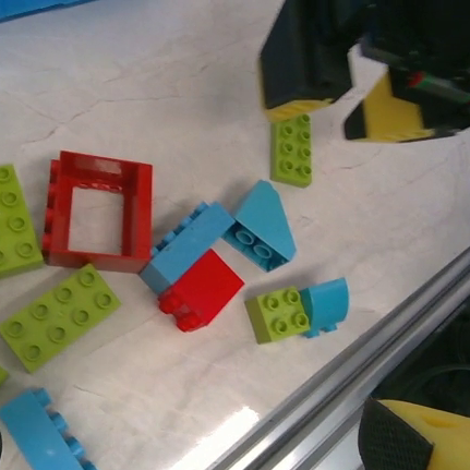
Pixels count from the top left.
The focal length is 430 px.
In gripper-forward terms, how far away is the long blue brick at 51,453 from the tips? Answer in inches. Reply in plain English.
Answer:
Along where the gripper points, the separation between its tips and the long blue brick at 51,453 is 3.1in.
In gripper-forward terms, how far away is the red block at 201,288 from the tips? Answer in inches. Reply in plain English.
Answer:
Along where the gripper points, the separation between its tips and the red block at 201,288 is 6.2in.
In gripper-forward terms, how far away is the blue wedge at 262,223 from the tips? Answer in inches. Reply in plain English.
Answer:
Along where the gripper points, the separation between its tips and the blue wedge at 262,223 is 7.8in.
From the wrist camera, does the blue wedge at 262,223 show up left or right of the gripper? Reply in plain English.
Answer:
With respect to the fingers, the blue wedge at 262,223 is located on the right.
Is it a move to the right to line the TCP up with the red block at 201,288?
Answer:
Yes
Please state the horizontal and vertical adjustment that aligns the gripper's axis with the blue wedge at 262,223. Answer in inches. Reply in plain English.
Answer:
To center the blue wedge at 262,223 on the tool axis, the gripper moves 2.2in to the right and 1.1in down.
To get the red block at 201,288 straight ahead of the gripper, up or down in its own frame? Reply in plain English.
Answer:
In the tool frame, the vertical direction toward the red block at 201,288 is down.
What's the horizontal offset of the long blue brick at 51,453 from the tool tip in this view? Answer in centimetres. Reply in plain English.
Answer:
I need to move sideways to line up with the long blue brick at 51,453, and the move is 6.1cm to the left.
